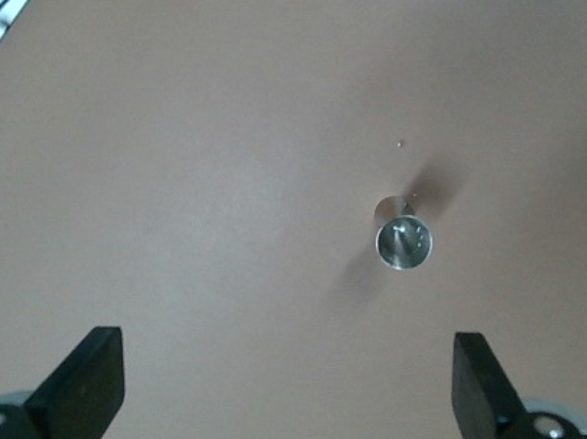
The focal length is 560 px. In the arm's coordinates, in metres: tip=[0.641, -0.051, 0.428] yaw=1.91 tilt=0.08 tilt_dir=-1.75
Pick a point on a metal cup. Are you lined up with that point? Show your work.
Metal cup: pixel (404, 238)
Where the gripper would land: (344, 186)
Error right in the image ≈ 0.056 m
Error up in the image ≈ -0.034 m
Image right, in the arm's axes = (cos(yaw), sin(yaw)) = (cos(1.91), sin(1.91)) = (-0.333, 0.943)
Image up, in the arm's axes = (-sin(yaw), cos(yaw)) = (-0.943, -0.333)
Move = error right * image right + error up * image up = 0.056 * (-0.333, 0.943) + (-0.034) * (-0.943, -0.333) = (0.013, 0.064) m
Target = tip + move = (0.641, -0.051) + (0.013, 0.064) = (0.654, 0.013) m
Length of the move = sqrt(0.013^2 + 0.064^2) = 0.065 m
Lined up (within 0.02 m)? 0.065 >= 0.02, so no
